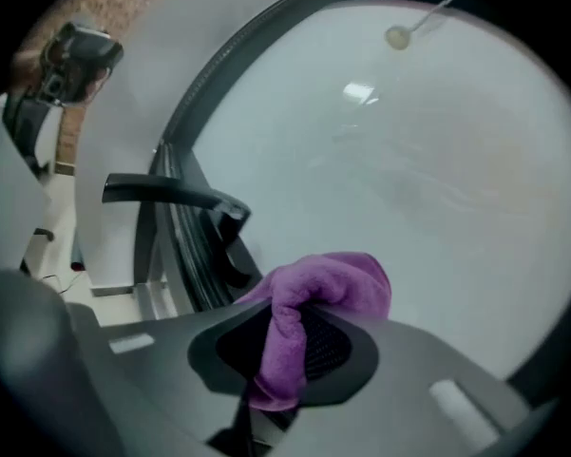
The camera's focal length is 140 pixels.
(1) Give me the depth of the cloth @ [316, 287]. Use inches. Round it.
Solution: 3 inches.
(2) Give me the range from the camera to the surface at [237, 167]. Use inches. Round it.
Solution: 9 inches.
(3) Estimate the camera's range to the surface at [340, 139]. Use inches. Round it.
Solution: 6 inches.
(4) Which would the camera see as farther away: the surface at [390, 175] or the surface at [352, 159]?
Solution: The surface at [352, 159].
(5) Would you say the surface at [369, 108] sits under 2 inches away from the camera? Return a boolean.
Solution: False
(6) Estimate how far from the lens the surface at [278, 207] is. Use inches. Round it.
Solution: 7 inches.
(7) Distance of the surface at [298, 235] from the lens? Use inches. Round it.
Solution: 7 inches.
